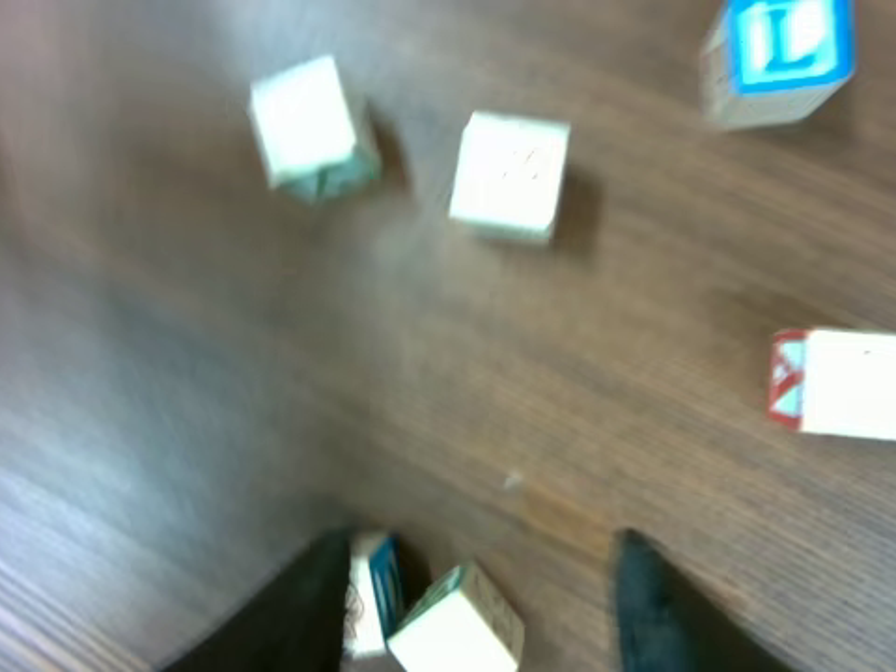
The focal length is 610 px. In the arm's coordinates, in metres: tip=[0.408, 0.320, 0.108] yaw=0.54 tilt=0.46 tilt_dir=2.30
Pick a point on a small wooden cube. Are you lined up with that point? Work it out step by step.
Small wooden cube: at (462, 633)
Where the gripper would land: (516, 444)
Gap right in the image ≈ -0.015 m
Gap up in the image ≈ -0.053 m
Image right, in the arm's axes = (cos(yaw), sin(yaw)) = (cos(0.54), sin(0.54)) = (0.858, 0.514)
Image up, in the arm's axes = (-sin(yaw), cos(yaw)) = (-0.514, 0.858)
Move = gap right * image right + gap up * image up = -0.015 * (0.858, 0.514) + (-0.053) * (-0.514, 0.858) = (0.014, -0.053) m
Goal = tip + move = (0.408, 0.320) + (0.014, -0.053) = (0.422, 0.267) m
Distance to move = sqrt(0.014^2 + (-0.053)^2) = 0.055 m
Lined up (within 0.02 m)? 0.055 >= 0.02, so no
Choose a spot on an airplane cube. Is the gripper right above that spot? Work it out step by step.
Airplane cube: at (848, 374)
Where the gripper would land: (516, 444)
Gap right in the image ≈ 0.094 m
Gap up in the image ≈ 0.026 m
Image right, in the arm's axes = (cos(yaw), sin(yaw)) = (cos(0.54), sin(0.54)) = (0.858, 0.514)
Image up, in the arm's axes = (-sin(yaw), cos(yaw)) = (-0.514, 0.858)
Move = gap right * image right + gap up * image up = 0.094 * (0.858, 0.514) + 0.026 * (-0.514, 0.858) = (0.067, 0.071) m
Goal = tip + move = (0.408, 0.320) + (0.067, 0.071) = (0.475, 0.391) m
Distance to move = sqrt(0.067^2 + 0.071^2) = 0.098 m
Lined up (within 0.02 m)? 0.098 >= 0.02, so no
